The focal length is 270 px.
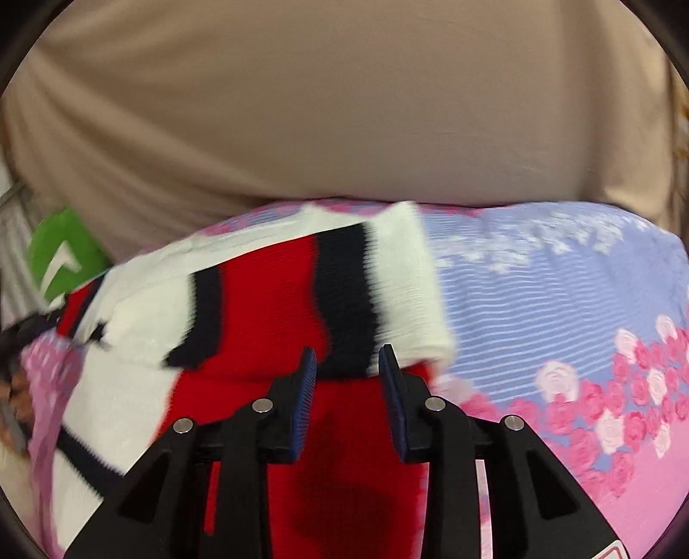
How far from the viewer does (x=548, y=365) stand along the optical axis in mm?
165

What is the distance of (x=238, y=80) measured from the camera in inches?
7.38

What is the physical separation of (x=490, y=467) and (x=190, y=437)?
0.309ft

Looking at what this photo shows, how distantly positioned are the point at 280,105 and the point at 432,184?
0.183 m

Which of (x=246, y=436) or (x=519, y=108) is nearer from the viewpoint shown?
(x=246, y=436)

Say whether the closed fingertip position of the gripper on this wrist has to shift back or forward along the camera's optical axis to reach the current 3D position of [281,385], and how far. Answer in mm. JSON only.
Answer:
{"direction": "back", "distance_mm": 36}

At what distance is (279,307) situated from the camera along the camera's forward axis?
0.235m

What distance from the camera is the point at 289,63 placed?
0.178m

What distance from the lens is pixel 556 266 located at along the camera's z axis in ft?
0.669

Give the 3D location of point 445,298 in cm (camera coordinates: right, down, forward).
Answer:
(8.5, 1.0, 22.6)

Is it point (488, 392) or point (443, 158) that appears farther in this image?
point (443, 158)

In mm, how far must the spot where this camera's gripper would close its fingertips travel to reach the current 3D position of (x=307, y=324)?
95

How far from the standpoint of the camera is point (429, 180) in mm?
264

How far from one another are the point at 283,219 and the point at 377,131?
16.3 centimetres

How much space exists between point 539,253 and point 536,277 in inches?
1.22

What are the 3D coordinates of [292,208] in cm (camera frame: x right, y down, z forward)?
(-7.5, -10.1, 32.7)

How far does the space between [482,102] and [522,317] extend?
20.8 cm

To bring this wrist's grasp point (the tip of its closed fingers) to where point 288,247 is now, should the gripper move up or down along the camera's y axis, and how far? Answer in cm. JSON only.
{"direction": "up", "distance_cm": 7.8}

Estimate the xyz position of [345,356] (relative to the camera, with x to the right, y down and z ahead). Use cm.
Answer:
(-0.3, 5.2, 19.0)

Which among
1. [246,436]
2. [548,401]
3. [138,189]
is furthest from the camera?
[138,189]

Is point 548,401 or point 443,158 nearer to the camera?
point 548,401

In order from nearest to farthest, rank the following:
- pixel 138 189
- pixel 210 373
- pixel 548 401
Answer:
pixel 548 401
pixel 210 373
pixel 138 189

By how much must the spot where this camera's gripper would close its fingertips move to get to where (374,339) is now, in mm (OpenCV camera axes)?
(17, 3, 63)

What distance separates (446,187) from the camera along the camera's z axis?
0.267 m

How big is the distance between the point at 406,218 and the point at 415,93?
130 millimetres

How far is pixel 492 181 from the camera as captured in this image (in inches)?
9.79

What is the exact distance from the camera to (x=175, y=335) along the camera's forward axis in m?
0.238
